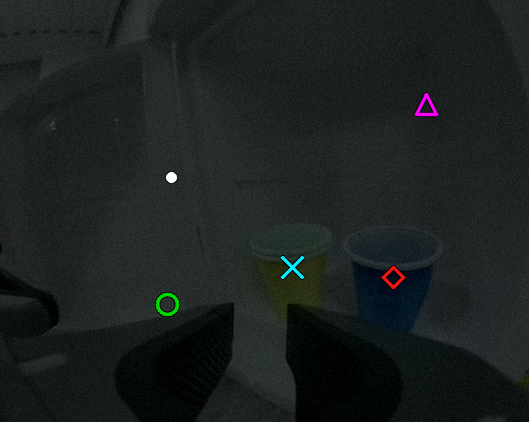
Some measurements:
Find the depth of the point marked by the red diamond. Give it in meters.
It's about 0.111m away.

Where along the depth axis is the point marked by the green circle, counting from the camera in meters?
About 0.218m.

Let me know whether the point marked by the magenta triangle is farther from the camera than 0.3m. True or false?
false

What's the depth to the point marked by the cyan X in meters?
Estimated at 0.162m.

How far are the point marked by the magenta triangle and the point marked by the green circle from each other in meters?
My estimate is 0.403m.

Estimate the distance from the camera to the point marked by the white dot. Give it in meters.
Its depth is about 0.176m.

